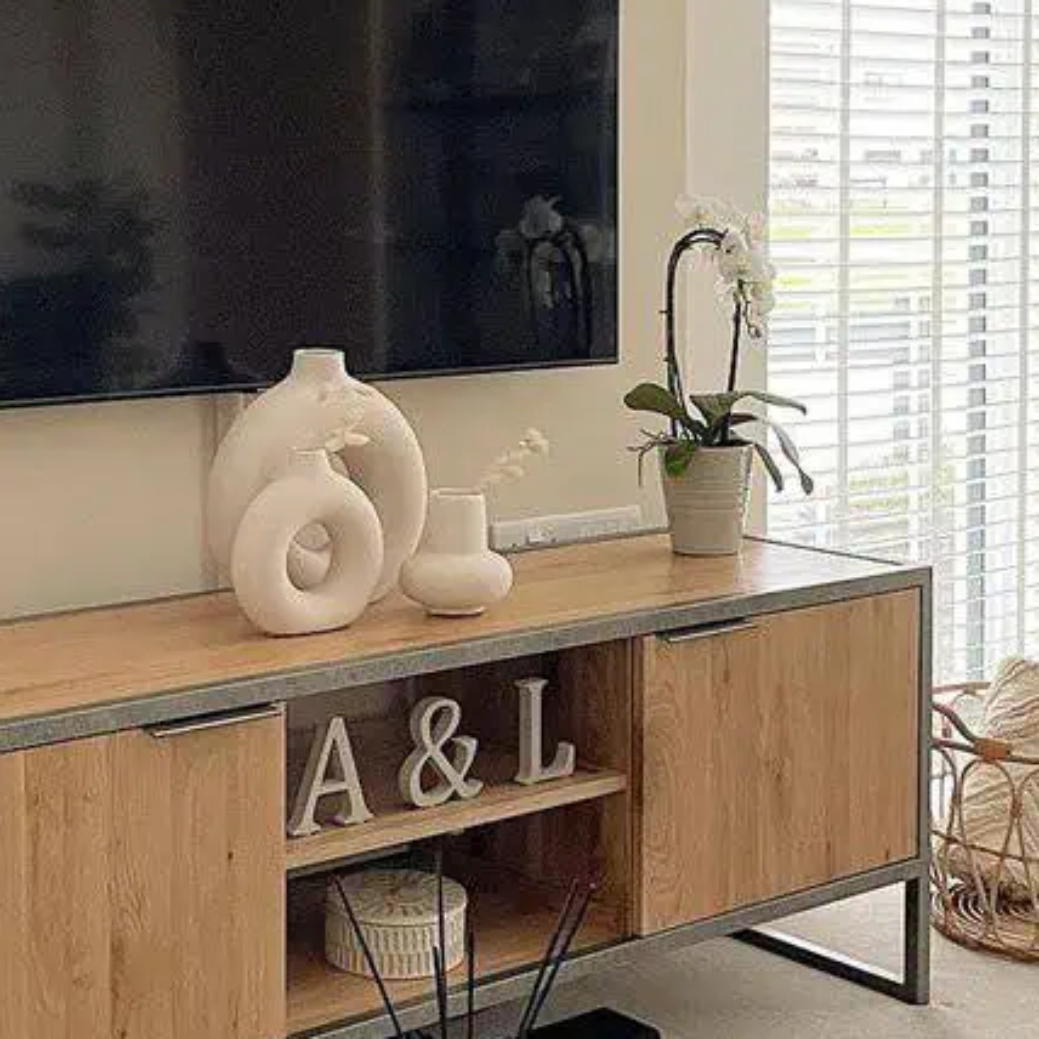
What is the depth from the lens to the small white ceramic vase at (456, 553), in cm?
296.5
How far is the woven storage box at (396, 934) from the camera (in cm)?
291.6
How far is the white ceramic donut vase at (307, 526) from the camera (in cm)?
286.5
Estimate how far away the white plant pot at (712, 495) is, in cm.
342.0
